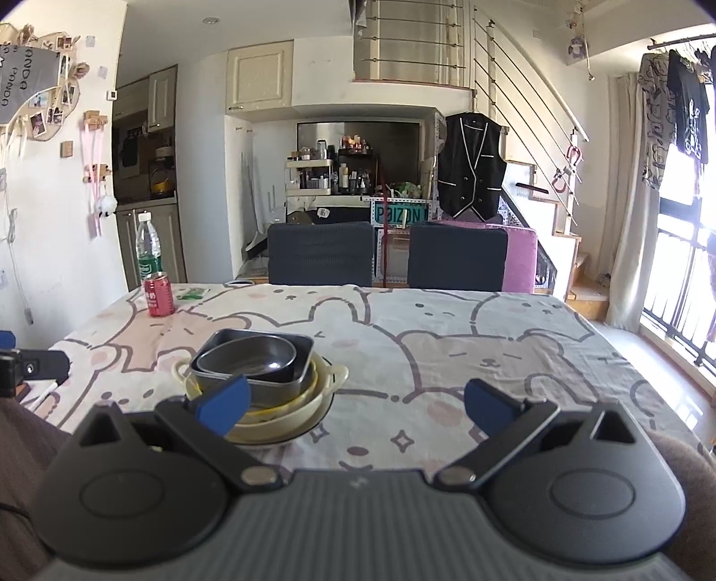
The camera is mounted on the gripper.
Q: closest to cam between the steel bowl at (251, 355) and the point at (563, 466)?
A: point at (563, 466)
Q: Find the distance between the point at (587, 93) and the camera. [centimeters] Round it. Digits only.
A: 205
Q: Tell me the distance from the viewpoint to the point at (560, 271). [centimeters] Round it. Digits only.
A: 226
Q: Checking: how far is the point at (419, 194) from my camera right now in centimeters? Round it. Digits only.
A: 228
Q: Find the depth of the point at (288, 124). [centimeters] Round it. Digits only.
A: 238
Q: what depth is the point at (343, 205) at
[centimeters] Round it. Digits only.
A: 225
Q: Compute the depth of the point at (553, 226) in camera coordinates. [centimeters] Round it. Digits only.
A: 213
